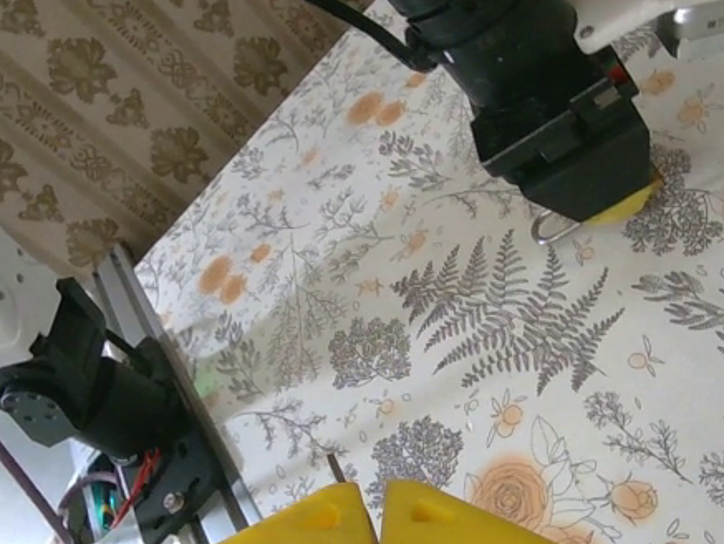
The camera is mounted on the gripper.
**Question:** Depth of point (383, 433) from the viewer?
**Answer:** Roughly 37.5 centimetres.

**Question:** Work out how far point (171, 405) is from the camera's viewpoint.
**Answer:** Roughly 48.6 centimetres.

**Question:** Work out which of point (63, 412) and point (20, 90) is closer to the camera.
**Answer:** Point (63, 412).

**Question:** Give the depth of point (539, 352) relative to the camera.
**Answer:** Roughly 34.2 centimetres.

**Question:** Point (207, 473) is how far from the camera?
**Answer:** Roughly 43.4 centimetres.

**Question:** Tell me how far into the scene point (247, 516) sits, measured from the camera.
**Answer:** Roughly 40.3 centimetres.

